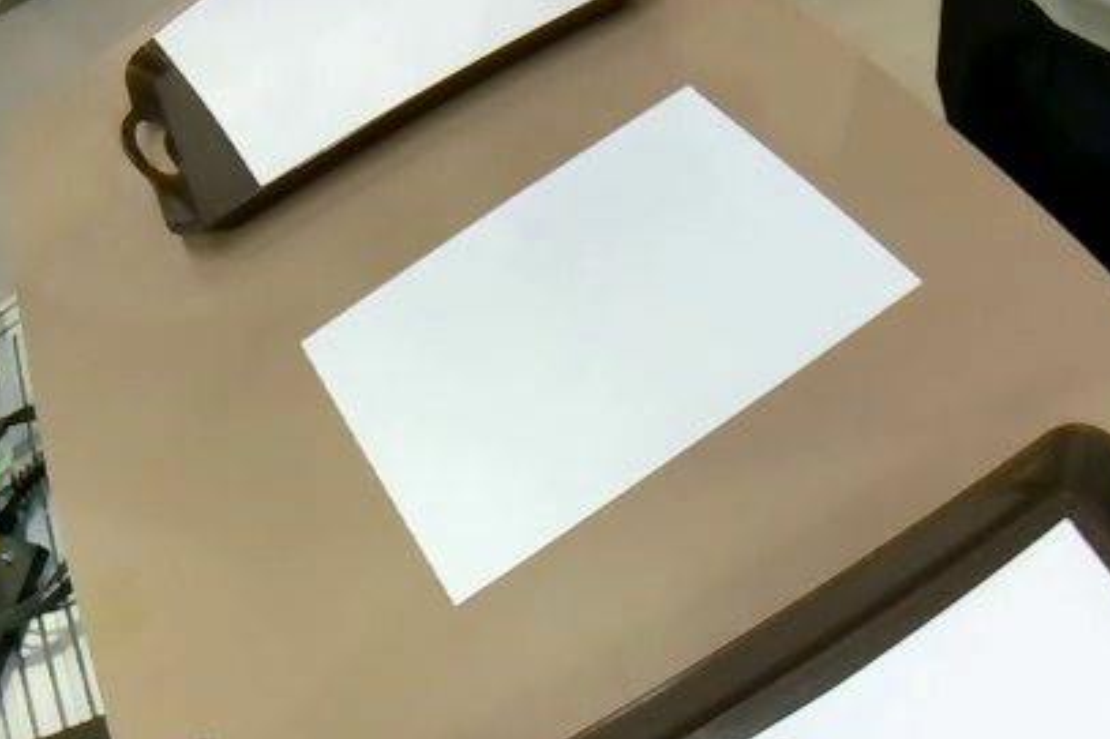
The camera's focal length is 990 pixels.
1. Give me the longest visible dimension of the sheet near (658,282).
Around 29.3 centimetres
2. Tell me the distance between the camera and the sheet near (658,282).
Around 53.0 centimetres
